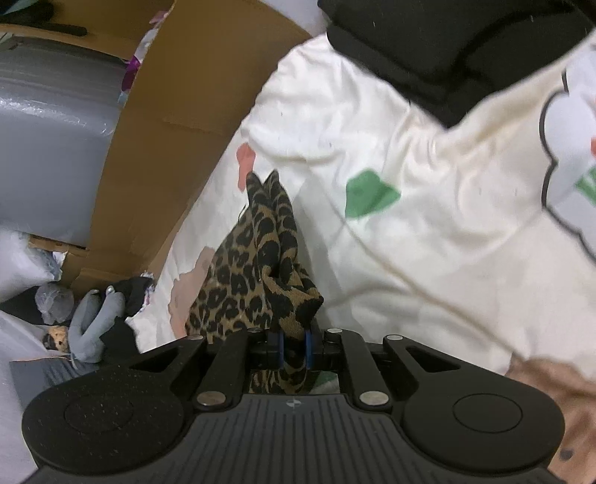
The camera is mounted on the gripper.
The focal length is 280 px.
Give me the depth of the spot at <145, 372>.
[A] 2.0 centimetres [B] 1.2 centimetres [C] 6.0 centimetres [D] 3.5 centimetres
C
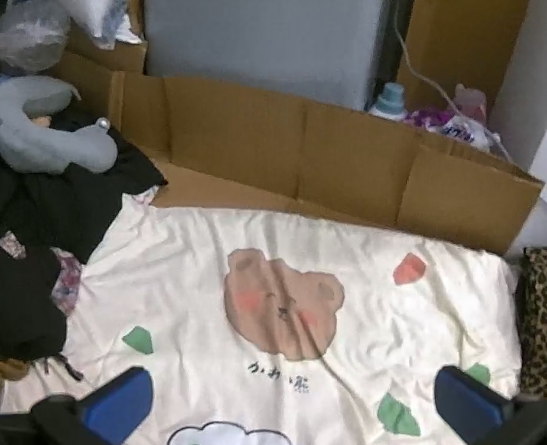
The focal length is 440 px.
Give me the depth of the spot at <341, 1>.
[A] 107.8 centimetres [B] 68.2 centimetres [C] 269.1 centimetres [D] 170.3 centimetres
B
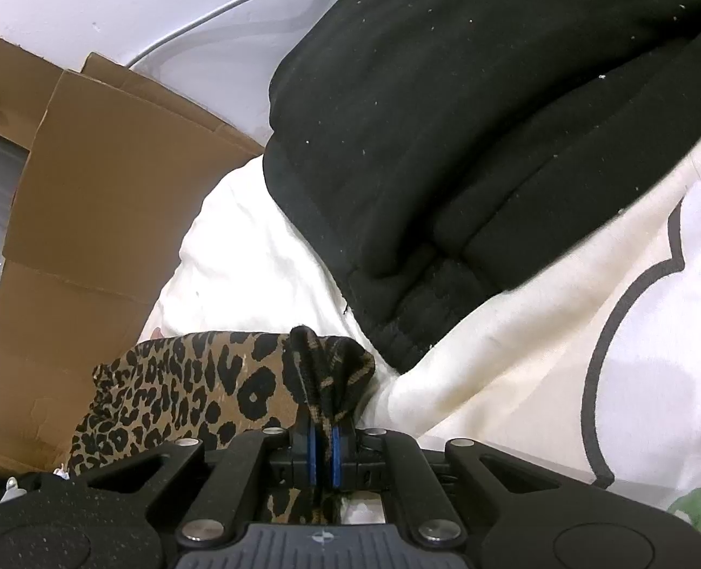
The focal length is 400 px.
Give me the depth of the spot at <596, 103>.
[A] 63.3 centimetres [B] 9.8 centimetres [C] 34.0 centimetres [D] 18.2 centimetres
B
